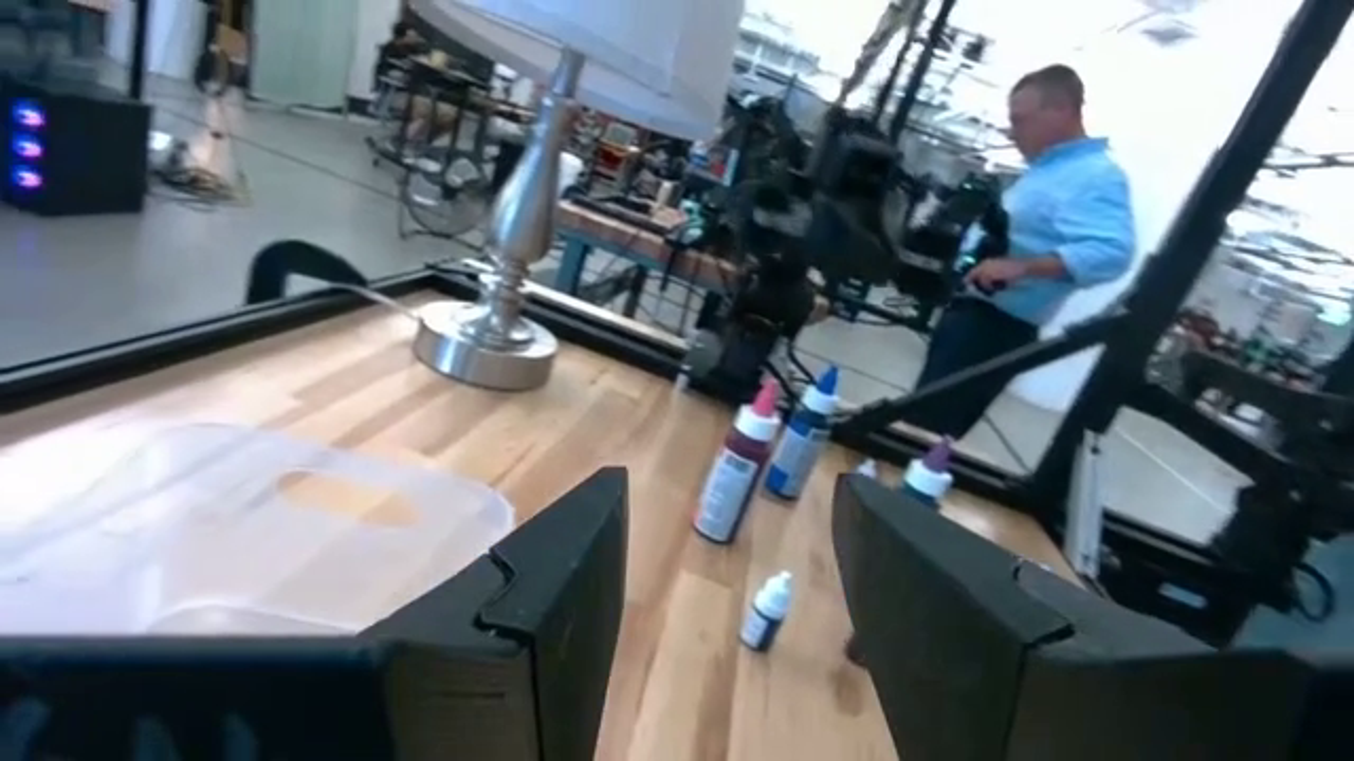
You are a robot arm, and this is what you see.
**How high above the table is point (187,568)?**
0.0 cm

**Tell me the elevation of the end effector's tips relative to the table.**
20.2 cm

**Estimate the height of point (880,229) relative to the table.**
23.3 cm

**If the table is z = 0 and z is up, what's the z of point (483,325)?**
4.4 cm

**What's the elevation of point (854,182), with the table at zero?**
26.1 cm

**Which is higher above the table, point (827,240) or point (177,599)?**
point (827,240)

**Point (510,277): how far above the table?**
8.9 cm

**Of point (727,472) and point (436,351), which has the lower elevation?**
point (436,351)

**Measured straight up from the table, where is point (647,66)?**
28.3 cm

